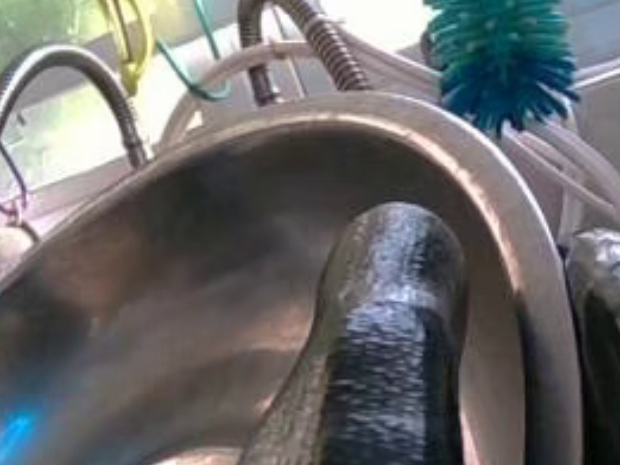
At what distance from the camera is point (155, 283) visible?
215 millimetres

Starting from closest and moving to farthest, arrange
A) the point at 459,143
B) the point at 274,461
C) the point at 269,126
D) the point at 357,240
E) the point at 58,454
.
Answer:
the point at 274,461, the point at 357,240, the point at 459,143, the point at 269,126, the point at 58,454

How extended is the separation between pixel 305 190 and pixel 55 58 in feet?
1.22

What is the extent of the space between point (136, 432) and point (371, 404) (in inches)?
6.02

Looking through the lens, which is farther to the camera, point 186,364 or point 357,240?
point 186,364

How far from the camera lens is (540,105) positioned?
1.198ft

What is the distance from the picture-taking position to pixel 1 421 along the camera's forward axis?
0.23 metres

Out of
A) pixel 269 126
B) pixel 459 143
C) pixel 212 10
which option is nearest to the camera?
pixel 459 143

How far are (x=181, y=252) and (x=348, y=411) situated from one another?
149mm

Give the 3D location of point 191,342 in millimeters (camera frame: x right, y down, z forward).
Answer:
(-25, 24, 208)

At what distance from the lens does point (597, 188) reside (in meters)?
0.40

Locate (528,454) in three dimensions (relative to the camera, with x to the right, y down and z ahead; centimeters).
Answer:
(1.9, 1.9, 7.8)

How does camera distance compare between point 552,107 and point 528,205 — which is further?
point 552,107

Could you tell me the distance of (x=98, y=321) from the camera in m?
0.22

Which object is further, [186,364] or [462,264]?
[186,364]

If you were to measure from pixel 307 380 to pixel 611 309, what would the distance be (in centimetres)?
2.9

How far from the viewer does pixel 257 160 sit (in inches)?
7.47

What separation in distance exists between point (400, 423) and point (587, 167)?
337mm

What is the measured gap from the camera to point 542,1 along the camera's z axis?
35.6 cm

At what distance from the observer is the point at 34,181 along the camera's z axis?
2.433 feet

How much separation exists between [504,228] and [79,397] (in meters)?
0.14

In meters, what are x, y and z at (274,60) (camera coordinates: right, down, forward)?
(-0.018, -0.092, 0.519)

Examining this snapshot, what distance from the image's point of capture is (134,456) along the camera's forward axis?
0.21 m
